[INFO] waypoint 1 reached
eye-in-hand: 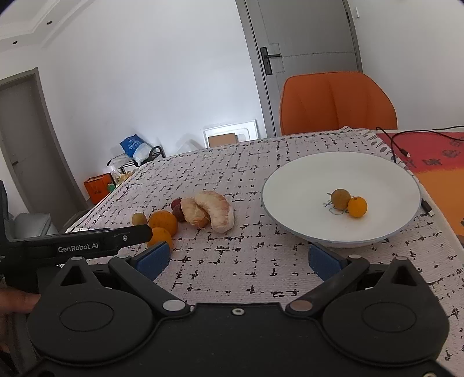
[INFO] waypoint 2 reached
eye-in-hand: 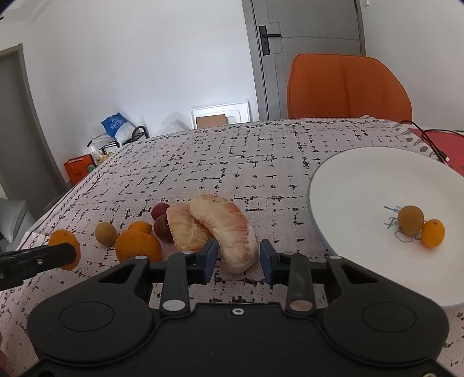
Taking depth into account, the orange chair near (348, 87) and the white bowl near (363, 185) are 60.6 centimetres apart.
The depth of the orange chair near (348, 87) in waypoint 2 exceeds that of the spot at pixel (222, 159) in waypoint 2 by 30.0 centimetres.
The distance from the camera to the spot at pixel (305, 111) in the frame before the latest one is 72.6 centimetres.
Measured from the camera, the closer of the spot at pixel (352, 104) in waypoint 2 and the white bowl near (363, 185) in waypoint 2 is the white bowl near (363, 185) in waypoint 2.
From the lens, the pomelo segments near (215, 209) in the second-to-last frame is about 29.5 centimetres away.
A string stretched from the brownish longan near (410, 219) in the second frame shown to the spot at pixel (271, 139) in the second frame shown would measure 26.8 centimetres.
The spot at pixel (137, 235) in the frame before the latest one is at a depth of 20.1 centimetres.
